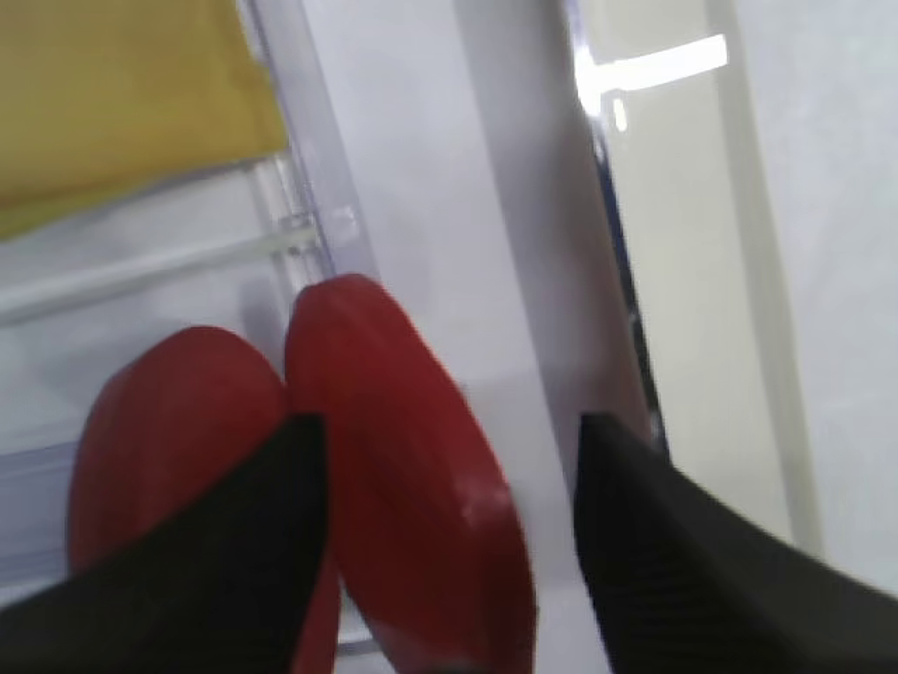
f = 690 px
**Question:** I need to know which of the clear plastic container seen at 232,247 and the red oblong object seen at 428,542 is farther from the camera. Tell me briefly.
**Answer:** It would be the clear plastic container.

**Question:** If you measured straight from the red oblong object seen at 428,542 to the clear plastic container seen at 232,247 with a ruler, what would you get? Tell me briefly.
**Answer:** Looks like 3.7 inches.

